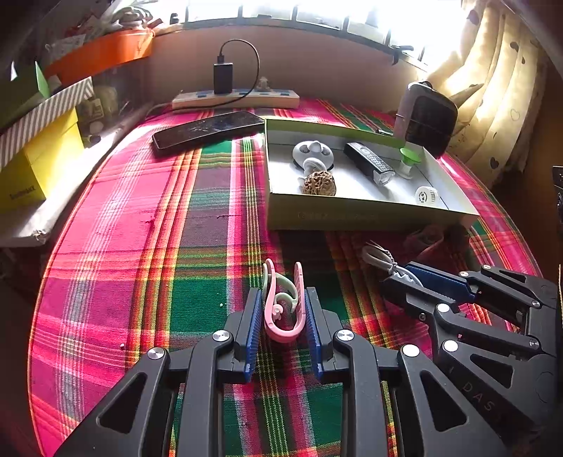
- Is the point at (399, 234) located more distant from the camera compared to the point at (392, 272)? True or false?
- true
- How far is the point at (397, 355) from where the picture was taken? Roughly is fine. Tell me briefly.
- Maybe 7 cm.
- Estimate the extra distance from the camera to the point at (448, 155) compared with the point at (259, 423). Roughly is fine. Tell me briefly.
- It's 31 cm deeper.
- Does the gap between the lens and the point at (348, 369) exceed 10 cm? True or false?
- false
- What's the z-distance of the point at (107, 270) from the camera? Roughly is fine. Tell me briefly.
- It's about 12 cm away.
